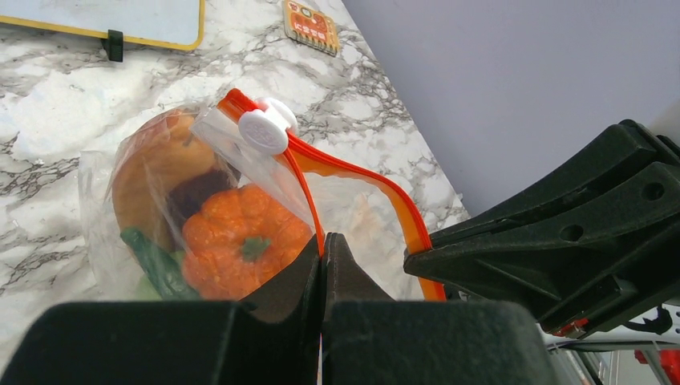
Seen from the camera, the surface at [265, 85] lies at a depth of 51.0 cm.
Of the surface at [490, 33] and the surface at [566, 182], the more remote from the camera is the surface at [490, 33].
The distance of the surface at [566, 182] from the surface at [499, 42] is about 53.5 cm.
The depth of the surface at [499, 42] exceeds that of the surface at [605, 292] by 44.1 cm.
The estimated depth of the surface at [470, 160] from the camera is 72.4 cm.
